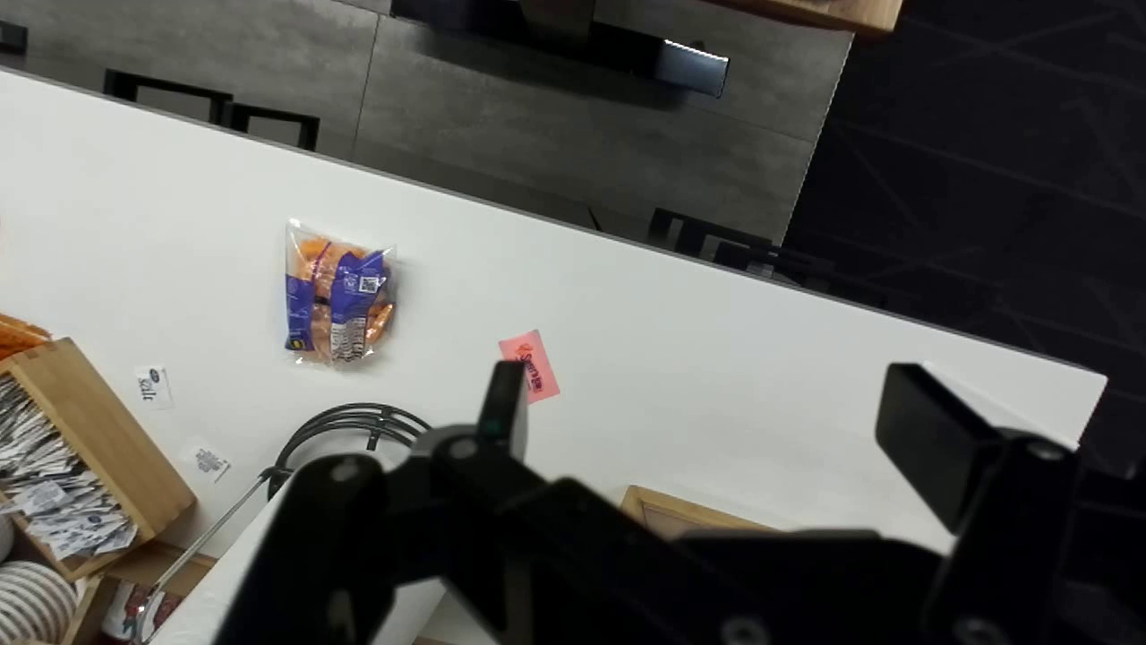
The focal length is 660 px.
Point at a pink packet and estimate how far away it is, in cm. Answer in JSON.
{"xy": [523, 348], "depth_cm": 57.4}
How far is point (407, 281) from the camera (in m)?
0.561
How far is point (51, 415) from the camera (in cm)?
50.3
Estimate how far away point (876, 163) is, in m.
1.327
